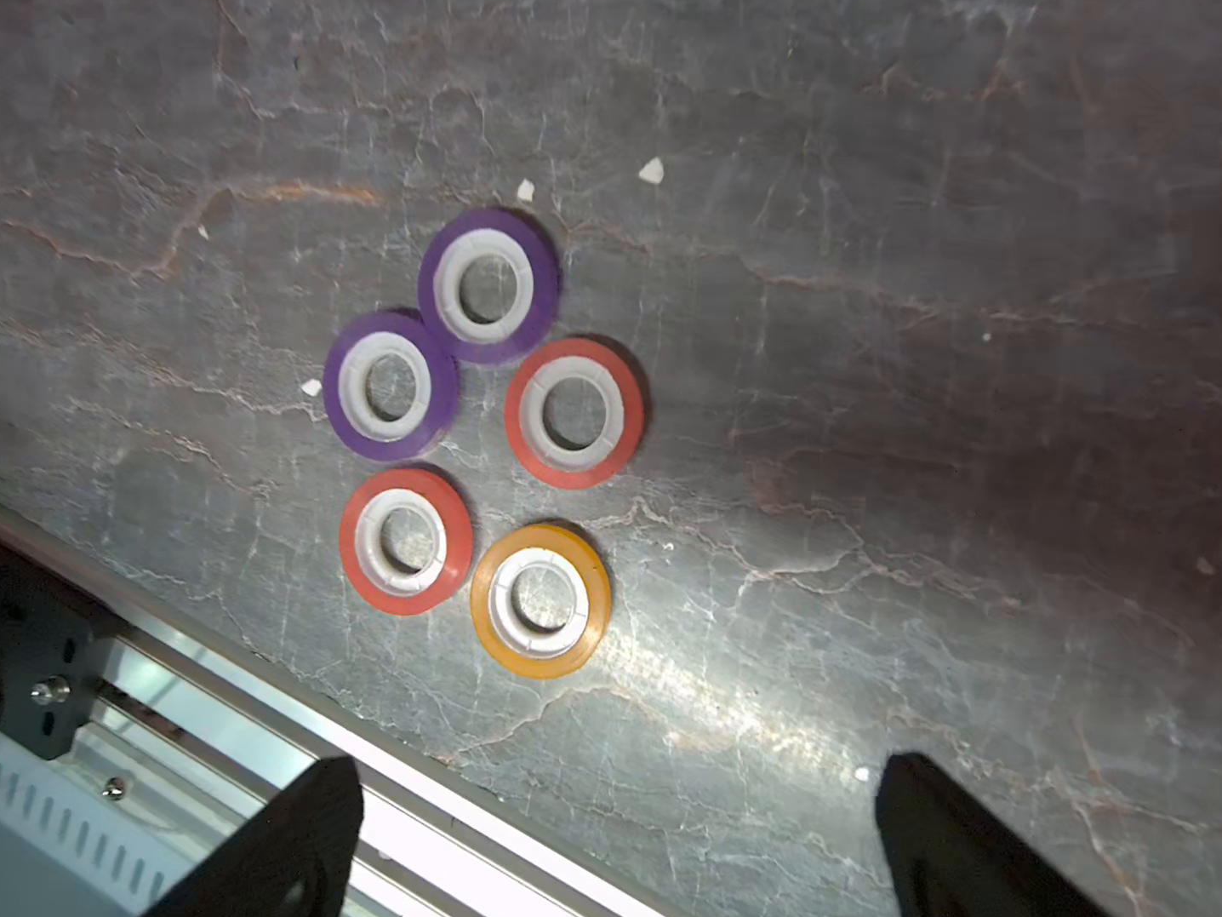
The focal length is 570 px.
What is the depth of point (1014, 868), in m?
0.067
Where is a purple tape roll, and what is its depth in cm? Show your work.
Pixel: (487, 232)
Edge pixels: (418, 286), (558, 286)
Apparent span = 558 − 418 = 140 px
Real span ≈ 5.4 cm
Distance = focal length × real span ÷ apparent span = 570 × 5.4 ÷ 140 = 22.0 cm
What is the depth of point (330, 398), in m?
0.229
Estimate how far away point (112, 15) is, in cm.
24.9
